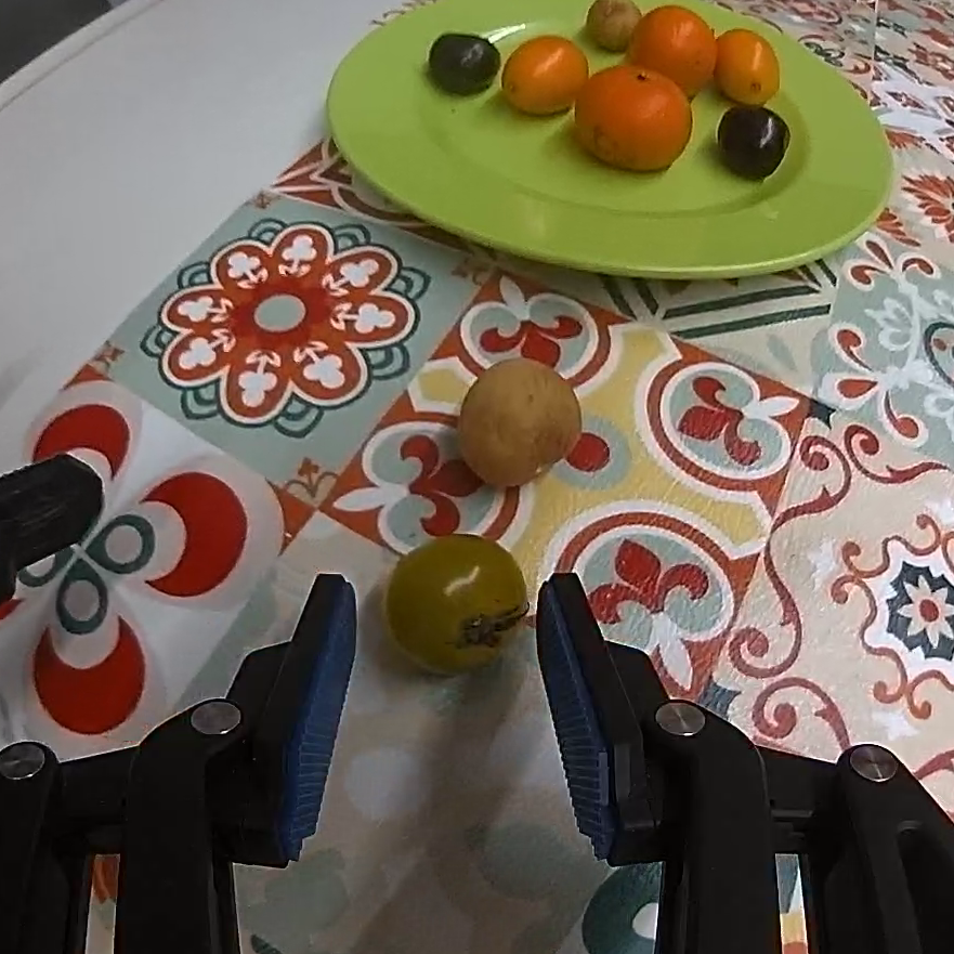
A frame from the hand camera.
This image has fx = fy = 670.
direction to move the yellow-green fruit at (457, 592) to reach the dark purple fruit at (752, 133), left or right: right
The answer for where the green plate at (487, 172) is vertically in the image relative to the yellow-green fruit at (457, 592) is up.
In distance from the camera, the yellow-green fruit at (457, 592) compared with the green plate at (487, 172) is closer.
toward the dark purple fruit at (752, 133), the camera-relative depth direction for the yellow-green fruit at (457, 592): farther
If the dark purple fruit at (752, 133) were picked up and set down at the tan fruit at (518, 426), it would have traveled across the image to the left.
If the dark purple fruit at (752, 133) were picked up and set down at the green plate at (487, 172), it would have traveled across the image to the left.
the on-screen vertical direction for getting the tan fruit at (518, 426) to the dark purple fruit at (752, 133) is up
